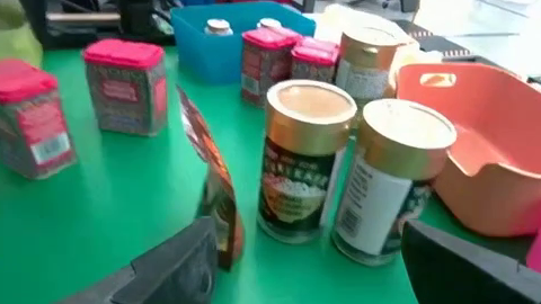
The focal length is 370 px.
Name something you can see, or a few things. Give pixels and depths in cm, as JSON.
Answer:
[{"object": "brown pouch", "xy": [212, 191], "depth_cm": 23.4}]

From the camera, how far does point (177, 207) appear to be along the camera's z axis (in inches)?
12.07

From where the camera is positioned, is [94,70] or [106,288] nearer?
[106,288]

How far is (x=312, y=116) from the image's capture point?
22.2 cm

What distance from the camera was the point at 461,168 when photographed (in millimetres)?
292

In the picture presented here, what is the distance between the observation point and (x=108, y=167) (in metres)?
0.341

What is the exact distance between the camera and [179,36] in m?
0.523

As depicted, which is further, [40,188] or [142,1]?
[142,1]

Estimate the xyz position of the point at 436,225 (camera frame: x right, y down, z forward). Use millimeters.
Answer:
(146, 65, 311)

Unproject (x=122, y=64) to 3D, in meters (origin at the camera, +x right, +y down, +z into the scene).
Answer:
(-0.135, -0.079, 0.339)

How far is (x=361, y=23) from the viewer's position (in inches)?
22.41

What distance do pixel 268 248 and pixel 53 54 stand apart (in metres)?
0.448

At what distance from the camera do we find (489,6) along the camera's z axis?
4.539 m

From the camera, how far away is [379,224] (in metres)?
0.236

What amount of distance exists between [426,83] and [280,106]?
0.264 m

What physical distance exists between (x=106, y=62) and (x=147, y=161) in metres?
0.097

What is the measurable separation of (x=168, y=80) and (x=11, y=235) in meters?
0.283

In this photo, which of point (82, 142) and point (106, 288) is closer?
point (106, 288)
